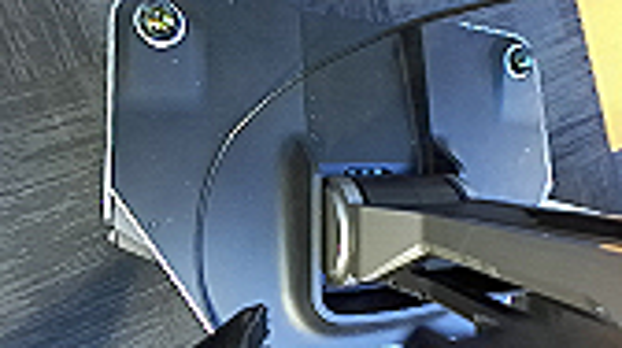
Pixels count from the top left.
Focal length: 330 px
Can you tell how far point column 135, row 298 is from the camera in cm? 60.6
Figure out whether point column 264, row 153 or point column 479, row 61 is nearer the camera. point column 264, row 153
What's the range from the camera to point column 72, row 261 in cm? 57.6
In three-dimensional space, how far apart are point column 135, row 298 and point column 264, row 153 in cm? 40.8
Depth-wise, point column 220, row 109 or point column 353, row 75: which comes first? point column 220, row 109
